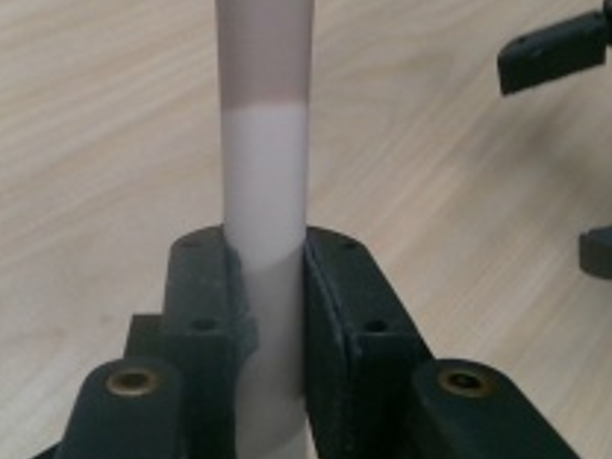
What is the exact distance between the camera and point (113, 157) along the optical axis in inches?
8.95

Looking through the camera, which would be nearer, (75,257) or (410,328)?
(410,328)

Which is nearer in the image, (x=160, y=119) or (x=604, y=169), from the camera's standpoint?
(x=160, y=119)

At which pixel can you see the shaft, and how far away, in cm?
(263, 110), 9.5 cm

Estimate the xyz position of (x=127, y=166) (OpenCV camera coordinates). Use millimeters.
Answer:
(-65, -23, 228)

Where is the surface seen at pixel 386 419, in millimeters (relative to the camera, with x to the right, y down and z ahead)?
(9, 23, 79)

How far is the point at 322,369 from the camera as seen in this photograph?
3.54 inches

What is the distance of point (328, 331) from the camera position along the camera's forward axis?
8.6 centimetres

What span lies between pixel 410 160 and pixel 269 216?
19.5cm

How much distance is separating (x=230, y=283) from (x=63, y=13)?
20.6 cm

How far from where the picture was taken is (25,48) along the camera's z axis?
0.24 metres

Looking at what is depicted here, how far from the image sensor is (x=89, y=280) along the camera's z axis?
0.655 ft

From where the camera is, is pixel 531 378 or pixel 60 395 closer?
pixel 60 395

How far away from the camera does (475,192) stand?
290 mm

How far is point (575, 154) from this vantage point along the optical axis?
1.084ft

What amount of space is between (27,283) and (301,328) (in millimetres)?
123

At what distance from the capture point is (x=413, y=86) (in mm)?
312
